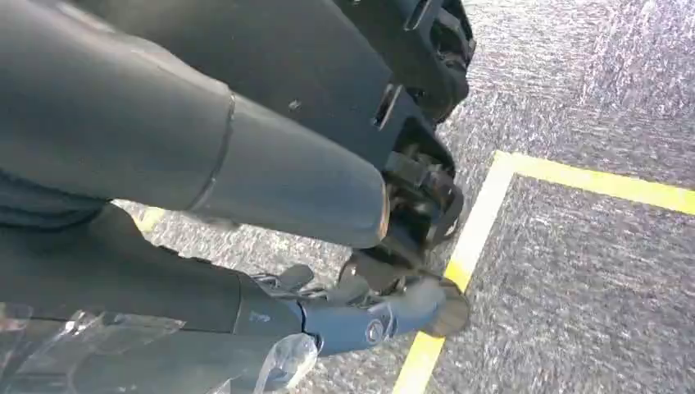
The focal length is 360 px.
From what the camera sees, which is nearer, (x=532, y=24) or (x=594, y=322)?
(x=594, y=322)

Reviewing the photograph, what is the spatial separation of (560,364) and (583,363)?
0.113 ft

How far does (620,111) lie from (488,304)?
473 millimetres

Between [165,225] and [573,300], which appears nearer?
[573,300]

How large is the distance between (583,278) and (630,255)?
0.09 m

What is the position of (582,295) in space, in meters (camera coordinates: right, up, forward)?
(0.403, -0.165, 0.604)

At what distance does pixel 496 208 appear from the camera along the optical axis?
69.5cm

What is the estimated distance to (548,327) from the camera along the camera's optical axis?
599mm

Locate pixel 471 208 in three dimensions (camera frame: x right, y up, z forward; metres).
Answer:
(0.246, -0.017, 0.707)

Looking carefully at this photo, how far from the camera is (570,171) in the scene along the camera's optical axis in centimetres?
68.4

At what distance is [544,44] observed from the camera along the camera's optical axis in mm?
798

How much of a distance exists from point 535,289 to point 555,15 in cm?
64.0

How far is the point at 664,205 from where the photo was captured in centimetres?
62.3

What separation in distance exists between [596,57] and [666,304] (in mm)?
513

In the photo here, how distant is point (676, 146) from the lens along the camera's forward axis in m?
0.65

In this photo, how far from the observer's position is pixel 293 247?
0.77m

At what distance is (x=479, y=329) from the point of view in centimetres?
62.4

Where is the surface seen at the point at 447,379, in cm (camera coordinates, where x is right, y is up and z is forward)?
(17.1, -31.1, 61.0)

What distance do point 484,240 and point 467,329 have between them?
16.7cm

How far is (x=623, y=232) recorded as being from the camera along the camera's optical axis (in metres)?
0.62
